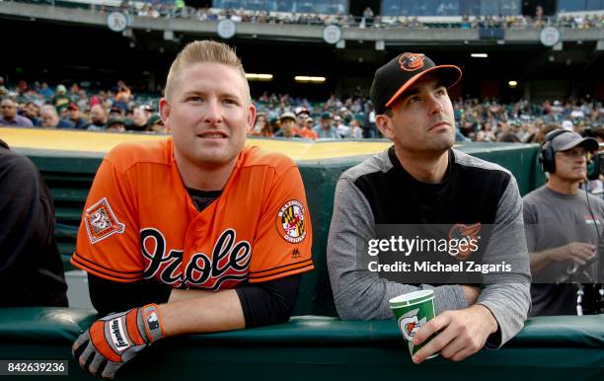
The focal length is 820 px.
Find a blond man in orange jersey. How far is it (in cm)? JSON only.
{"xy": [192, 222], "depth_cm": 180.2}
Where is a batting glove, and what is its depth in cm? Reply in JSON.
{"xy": [117, 340], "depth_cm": 159.0}
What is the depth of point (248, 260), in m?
1.815
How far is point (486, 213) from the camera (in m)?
1.956
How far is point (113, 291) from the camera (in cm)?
176.7
